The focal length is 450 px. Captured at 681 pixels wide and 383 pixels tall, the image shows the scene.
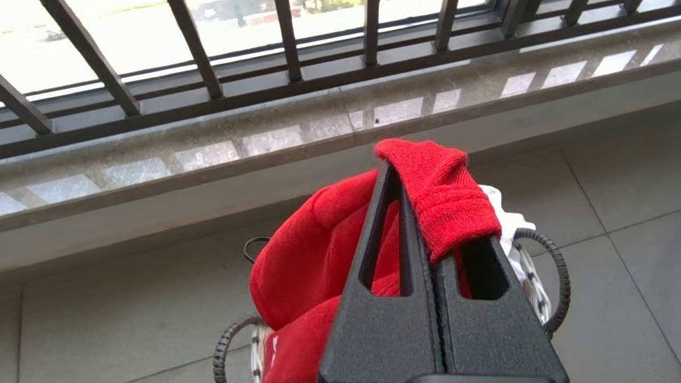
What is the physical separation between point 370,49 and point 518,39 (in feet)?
0.91

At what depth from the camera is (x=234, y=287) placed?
944 millimetres

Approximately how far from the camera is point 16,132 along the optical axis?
28.19 inches

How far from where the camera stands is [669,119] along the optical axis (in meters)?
1.07

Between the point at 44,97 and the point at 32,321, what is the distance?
1.522 ft

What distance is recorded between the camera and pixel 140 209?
0.82 metres

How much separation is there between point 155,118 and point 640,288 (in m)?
0.99

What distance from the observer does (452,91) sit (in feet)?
2.62

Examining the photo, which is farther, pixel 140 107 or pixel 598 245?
pixel 598 245

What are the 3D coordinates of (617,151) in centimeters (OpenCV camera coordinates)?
(67.5, -9.7, 104.0)

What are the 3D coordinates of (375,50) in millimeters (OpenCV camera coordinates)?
(59, -229, 728)

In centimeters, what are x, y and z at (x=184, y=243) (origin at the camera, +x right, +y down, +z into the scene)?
(-32.6, 10.9, 98.6)

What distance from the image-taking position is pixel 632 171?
1.02 meters

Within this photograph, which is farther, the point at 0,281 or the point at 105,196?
the point at 0,281

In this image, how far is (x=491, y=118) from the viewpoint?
0.86m

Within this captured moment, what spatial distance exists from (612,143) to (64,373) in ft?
4.18

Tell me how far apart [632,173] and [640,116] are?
14.5 centimetres

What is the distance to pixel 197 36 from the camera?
0.63 metres

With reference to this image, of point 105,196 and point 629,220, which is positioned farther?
point 629,220

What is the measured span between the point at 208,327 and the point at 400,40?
2.153 feet

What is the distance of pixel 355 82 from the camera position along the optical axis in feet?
2.53
